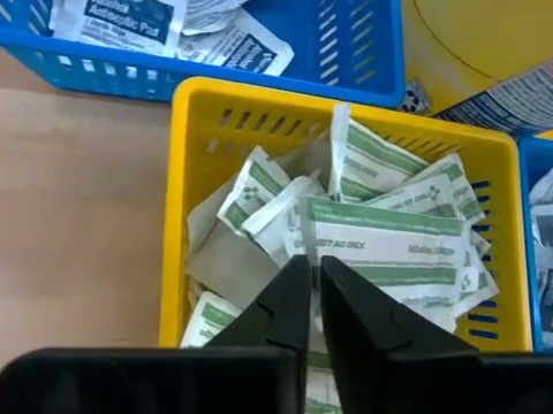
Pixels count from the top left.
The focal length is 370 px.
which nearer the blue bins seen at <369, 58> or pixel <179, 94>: pixel <179, 94>
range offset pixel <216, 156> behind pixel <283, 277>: 8.2 cm
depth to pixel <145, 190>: 16.8 cm
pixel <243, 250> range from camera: 13.3 cm
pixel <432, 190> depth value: 15.8 cm
